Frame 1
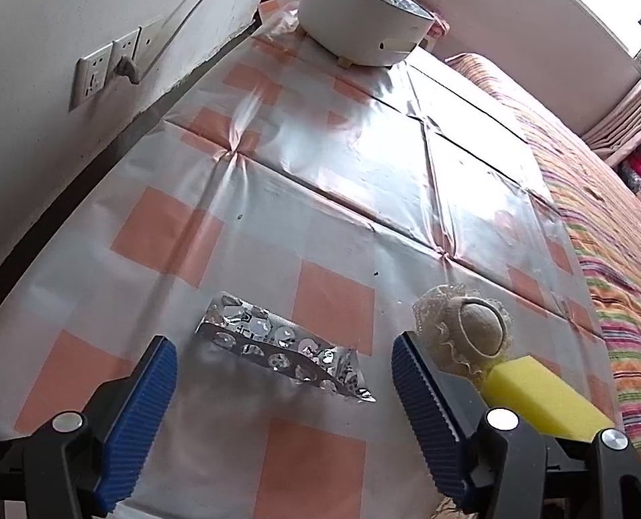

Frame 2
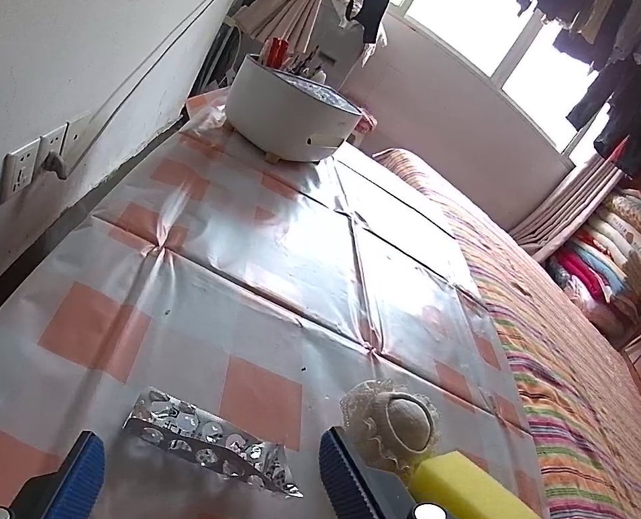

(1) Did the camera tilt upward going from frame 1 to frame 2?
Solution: Yes
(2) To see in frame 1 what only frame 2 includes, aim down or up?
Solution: Up
